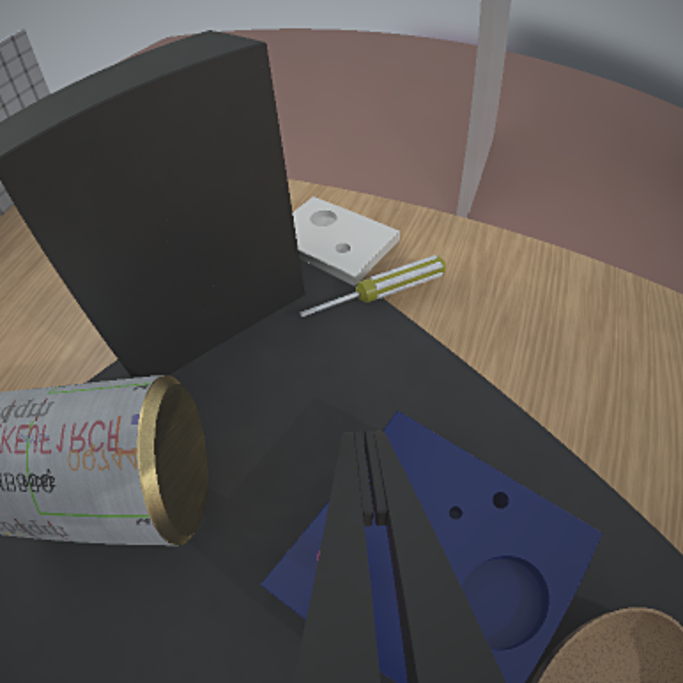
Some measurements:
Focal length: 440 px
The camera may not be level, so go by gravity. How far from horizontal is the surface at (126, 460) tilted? 22°.
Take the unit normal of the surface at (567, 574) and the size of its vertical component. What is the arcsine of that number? 90°.
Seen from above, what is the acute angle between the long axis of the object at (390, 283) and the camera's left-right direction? 24°.
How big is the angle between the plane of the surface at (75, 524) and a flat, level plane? 67°.
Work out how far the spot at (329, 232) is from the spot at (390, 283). 7 cm.
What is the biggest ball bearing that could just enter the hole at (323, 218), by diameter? 2 cm.
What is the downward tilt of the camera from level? 54°.
